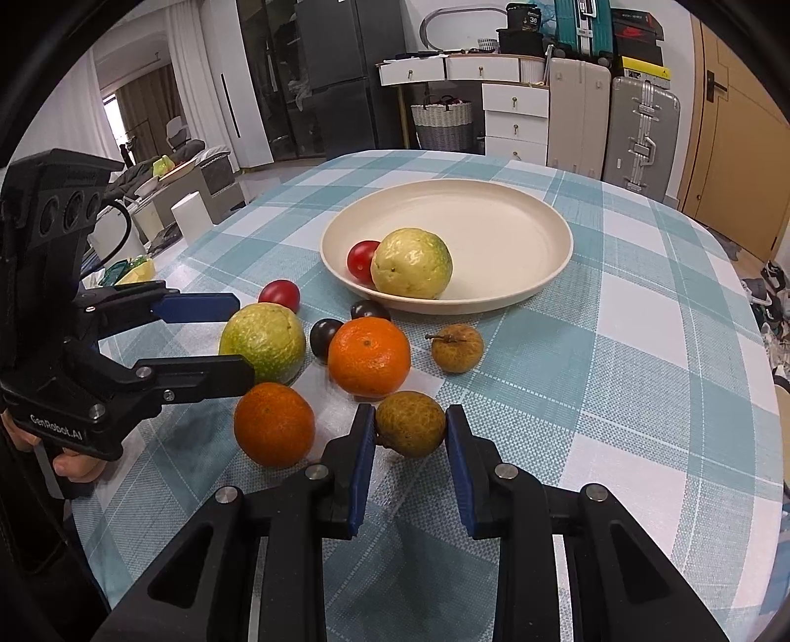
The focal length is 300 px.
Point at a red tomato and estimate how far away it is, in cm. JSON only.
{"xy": [284, 293], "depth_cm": 19.3}
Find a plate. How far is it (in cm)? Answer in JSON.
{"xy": [508, 241], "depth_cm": 24.4}
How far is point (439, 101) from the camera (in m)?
1.438
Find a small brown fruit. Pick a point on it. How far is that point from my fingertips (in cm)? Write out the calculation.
Where the fingertips would meet: at (412, 424), depth ≈ 12.9 cm
Small brown fruit: at (410, 422), depth ≈ 10.4 cm
Forward = object depth - fingertip depth = 10.4 - 12.9 = -2.5 cm
Right of the fingertips ≈ -0.1 cm
Down from the fingertips ≈ -0.8 cm
Straight-line distance = sqrt(forward^2 + right^2 + down^2) = sqrt((-2.5)^2 + (-0.1)^2 + (-0.8)^2) = 2.6 cm
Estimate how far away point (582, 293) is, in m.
0.202
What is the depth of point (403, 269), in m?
0.166
